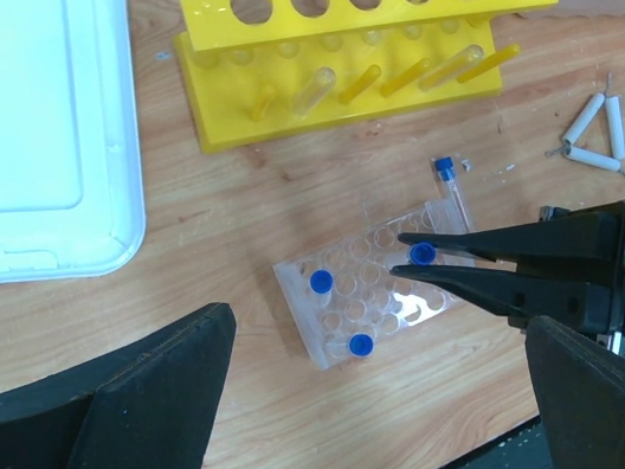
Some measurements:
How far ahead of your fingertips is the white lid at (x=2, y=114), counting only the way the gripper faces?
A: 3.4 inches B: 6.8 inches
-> B
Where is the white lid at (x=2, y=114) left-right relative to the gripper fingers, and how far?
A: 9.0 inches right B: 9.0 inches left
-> B
